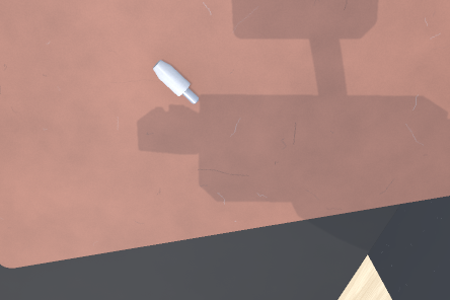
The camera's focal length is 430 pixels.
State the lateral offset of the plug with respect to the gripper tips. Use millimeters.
About 20 mm left.
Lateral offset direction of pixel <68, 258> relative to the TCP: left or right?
It's left for pixel <68, 258>.
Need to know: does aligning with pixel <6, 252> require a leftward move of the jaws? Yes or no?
Yes
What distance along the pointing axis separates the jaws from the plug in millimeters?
That'd be 181 mm.
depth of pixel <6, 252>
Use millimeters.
I'd say 330 mm.
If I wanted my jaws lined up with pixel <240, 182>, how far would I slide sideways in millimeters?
For pixel <240, 182>: 25 mm right.
